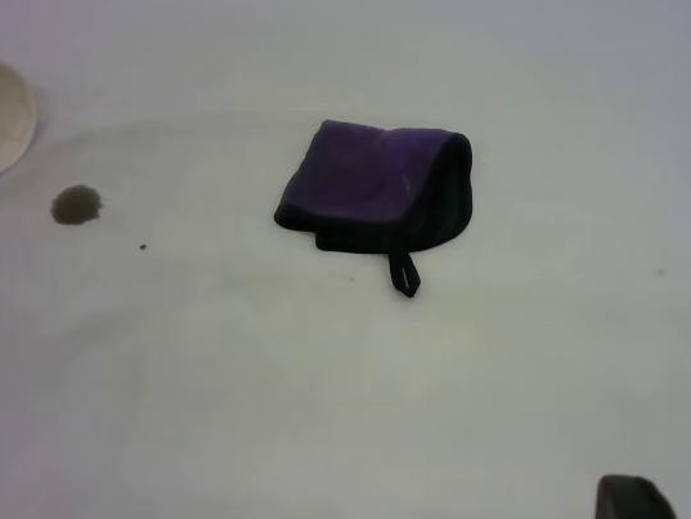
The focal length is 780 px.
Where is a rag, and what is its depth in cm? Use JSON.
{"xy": [375, 188], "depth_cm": 58.1}
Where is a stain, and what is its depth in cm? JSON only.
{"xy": [76, 204], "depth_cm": 58.5}
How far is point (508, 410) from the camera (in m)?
0.50
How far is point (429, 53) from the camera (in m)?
0.66
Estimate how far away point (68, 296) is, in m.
0.55
